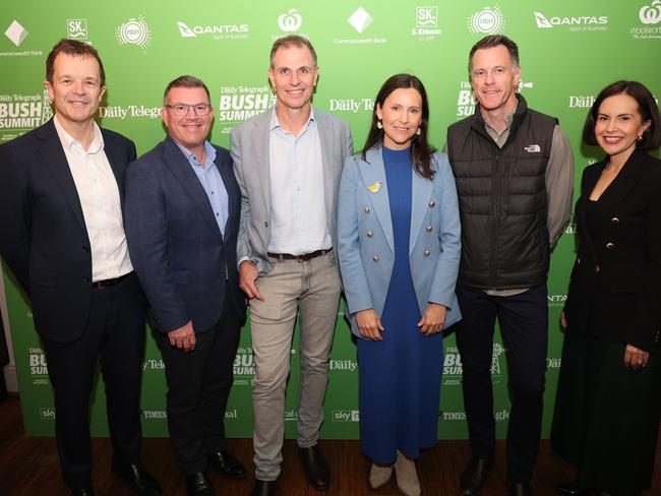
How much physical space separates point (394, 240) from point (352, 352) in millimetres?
1126

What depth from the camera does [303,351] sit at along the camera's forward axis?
281cm

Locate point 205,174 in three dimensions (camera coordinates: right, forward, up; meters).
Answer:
(-0.63, 2.49, 0.37)

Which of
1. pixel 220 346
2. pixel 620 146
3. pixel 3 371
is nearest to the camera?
pixel 620 146

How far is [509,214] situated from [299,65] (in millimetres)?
1274

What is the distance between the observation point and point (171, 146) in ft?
7.91

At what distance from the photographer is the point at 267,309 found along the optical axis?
260 cm

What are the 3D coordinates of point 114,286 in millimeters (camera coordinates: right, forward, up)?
(-1066, 2439, -188)

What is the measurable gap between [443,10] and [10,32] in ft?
8.30

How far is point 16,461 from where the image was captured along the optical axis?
10.0 feet

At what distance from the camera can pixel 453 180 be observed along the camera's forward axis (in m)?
2.44

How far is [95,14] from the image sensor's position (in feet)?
9.46

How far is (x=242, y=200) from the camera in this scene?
8.79 feet

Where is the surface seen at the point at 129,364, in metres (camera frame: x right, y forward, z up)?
(-1.05, 2.60, -0.61)

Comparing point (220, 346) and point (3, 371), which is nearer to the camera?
point (220, 346)

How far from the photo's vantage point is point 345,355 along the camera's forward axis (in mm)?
3252

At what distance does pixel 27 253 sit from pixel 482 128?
2.27 meters

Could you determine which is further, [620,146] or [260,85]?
[260,85]

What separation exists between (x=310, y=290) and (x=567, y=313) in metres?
1.37

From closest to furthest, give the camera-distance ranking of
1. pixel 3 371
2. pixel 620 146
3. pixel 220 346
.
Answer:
pixel 620 146, pixel 220 346, pixel 3 371

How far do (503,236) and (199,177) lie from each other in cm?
154

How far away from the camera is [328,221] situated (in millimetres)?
2604
